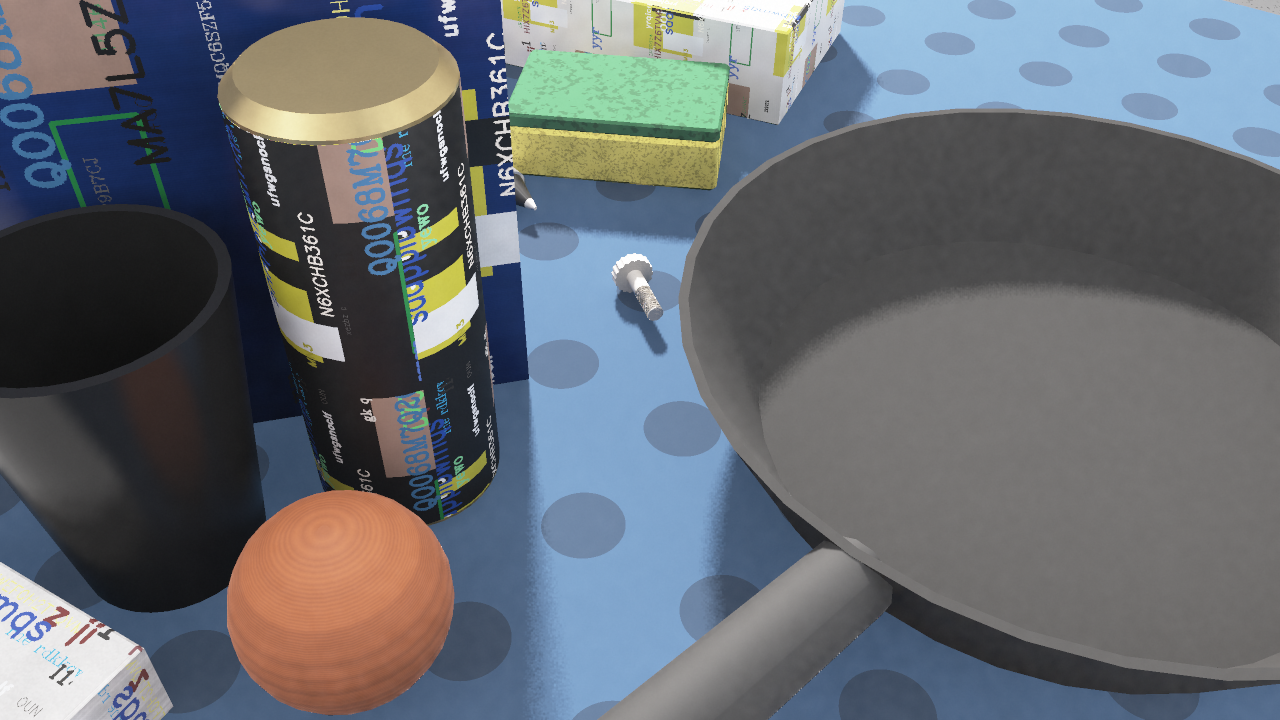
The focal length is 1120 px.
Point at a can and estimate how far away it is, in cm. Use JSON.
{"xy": [370, 254], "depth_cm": 25.3}
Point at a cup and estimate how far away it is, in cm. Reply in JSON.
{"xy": [140, 428], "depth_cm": 25.0}
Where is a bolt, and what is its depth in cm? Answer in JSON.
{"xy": [637, 282], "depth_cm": 39.2}
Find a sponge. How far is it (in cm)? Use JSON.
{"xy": [619, 119], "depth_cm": 43.7}
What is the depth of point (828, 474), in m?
0.334
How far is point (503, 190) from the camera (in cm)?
31.8
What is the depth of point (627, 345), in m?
0.382
